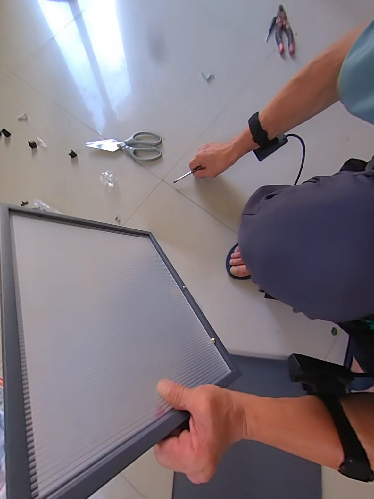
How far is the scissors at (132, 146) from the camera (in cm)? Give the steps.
Edges: (85, 144), (162, 144)
Physical size across the line of sight ≈ 21.9 cm
Size in the image = 162 − 85 = 77 px
Focal length ≈ 210 px
Depth = focal length × physical size ÷ size in the image = 210 × 21.9 ÷ 77 = 59.7 cm
